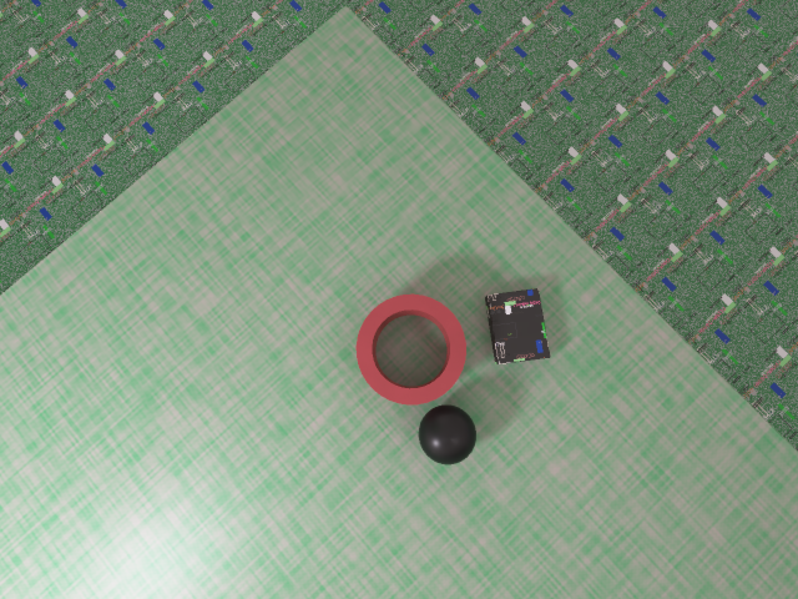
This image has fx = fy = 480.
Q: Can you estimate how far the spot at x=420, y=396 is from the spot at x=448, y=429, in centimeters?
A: 4.0
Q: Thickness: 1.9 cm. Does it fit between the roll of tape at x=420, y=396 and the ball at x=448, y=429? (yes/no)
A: no
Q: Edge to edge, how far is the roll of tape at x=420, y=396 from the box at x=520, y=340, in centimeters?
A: 3.2
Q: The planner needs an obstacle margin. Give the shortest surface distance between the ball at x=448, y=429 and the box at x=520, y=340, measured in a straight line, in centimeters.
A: 5.9
